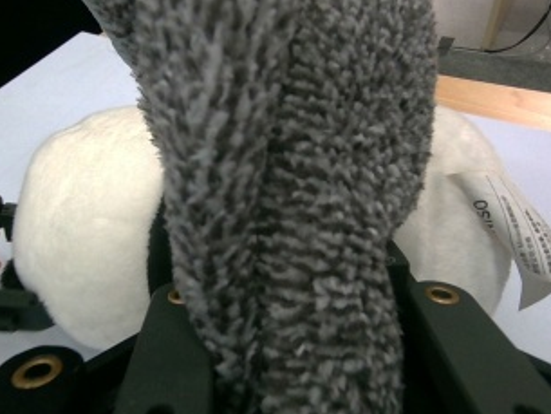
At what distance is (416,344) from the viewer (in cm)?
7.1

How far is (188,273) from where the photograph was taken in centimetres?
6.2

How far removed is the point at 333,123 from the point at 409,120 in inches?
0.72

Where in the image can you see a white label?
(528,237)

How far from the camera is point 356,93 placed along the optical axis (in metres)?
0.07

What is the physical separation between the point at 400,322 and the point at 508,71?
4.969 feet

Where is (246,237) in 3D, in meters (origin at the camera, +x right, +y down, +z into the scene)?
(-0.005, 0.005, 0.060)

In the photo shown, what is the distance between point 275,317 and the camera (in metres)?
0.06

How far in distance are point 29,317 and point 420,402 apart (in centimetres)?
18.4

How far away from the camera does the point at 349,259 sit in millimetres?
63

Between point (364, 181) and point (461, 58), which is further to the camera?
point (461, 58)

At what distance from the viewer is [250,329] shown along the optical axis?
62mm

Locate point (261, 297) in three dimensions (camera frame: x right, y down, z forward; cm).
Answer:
(-0.2, 1.4, 6.3)

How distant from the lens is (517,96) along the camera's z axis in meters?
0.34

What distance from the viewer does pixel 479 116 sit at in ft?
1.00

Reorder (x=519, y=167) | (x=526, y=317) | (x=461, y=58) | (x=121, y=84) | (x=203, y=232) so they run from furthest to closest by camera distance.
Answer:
1. (x=461, y=58)
2. (x=121, y=84)
3. (x=519, y=167)
4. (x=526, y=317)
5. (x=203, y=232)

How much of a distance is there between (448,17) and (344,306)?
178.9cm

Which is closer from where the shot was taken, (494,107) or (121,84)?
(494,107)
